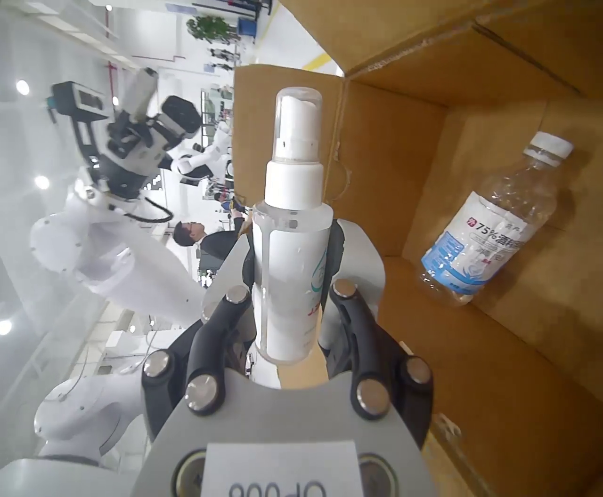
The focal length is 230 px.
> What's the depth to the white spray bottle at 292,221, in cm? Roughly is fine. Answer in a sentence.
Along the camera's viewing axis, the white spray bottle at 292,221 is 10 cm out.
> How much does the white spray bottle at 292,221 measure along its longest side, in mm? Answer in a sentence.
The estimate for the length of the white spray bottle at 292,221 is 142 mm.
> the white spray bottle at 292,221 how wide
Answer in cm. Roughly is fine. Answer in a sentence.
From the image, the width of the white spray bottle at 292,221 is estimated at 4 cm.
